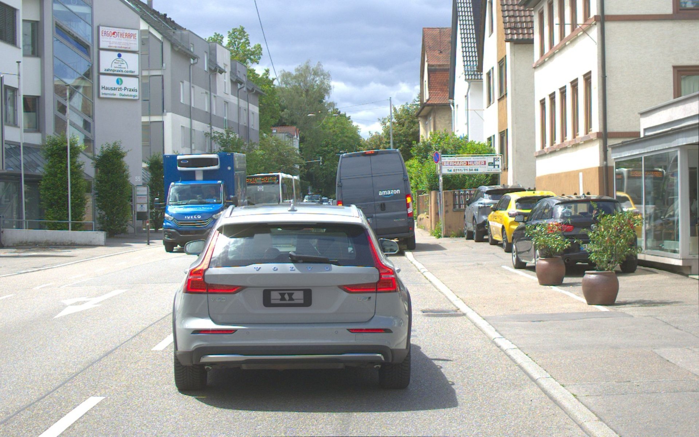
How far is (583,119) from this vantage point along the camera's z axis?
3455cm

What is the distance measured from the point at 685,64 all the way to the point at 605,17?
2.28 meters

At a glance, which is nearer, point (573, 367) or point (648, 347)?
point (573, 367)

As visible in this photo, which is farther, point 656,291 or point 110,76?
point 110,76

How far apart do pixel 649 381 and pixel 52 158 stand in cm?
4664

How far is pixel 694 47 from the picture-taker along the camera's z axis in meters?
30.7

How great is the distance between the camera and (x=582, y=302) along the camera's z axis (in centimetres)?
1734

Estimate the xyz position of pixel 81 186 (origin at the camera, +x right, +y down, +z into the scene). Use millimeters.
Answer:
(-9366, -975, 43898)

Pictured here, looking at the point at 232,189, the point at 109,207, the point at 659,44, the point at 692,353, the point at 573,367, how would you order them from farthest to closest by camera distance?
1. the point at 109,207
2. the point at 232,189
3. the point at 659,44
4. the point at 692,353
5. the point at 573,367

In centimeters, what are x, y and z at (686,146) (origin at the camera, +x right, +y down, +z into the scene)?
(571, -112, 2095)

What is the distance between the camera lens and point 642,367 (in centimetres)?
1089

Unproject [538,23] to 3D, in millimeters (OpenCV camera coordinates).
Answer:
(7159, -7086, 46691)

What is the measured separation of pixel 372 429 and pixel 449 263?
65.5 ft

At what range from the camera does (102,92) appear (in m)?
59.8

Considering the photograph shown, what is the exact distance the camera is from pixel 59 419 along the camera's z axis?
28.6 feet

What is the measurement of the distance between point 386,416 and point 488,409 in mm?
782

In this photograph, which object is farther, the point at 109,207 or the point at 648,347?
the point at 109,207

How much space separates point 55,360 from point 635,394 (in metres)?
5.62

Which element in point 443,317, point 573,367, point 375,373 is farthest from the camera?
point 443,317

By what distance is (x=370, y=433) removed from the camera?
8212 millimetres

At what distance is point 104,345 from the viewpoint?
43.1 feet

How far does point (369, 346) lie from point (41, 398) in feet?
8.72

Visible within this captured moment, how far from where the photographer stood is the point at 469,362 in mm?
11822
